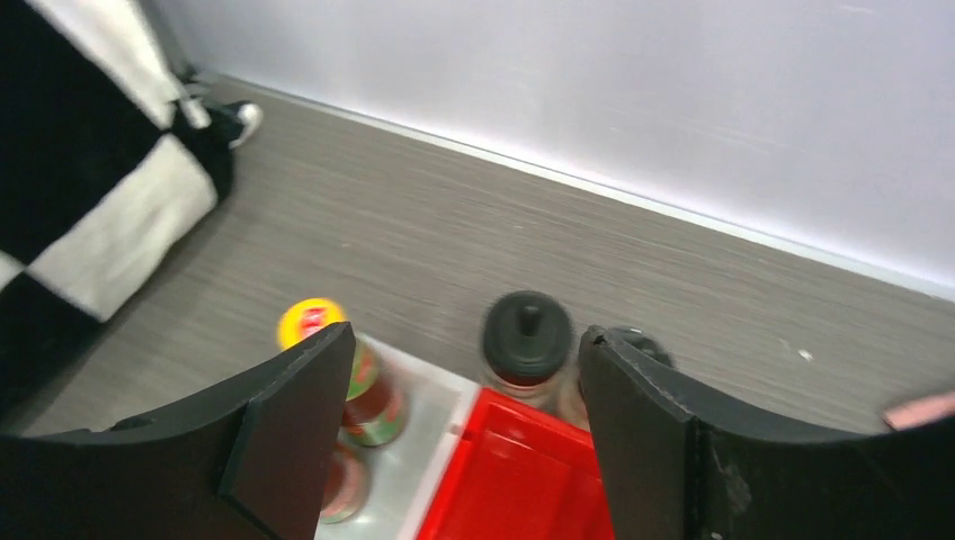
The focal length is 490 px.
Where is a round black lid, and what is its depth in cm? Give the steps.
Location: (528, 331)
Edge pixels: (518, 383), (536, 292)
Span in pixels = sqrt((536 - 518)^2 + (383 - 292)^2) = 93 px
Real span ≈ 6.3 cm
Distance = focal length * real span / span in pixels = 490 * 6.3 / 93 = 33.2 cm
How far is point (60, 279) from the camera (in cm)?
36.2
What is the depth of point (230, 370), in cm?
42.4
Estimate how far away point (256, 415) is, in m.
0.085
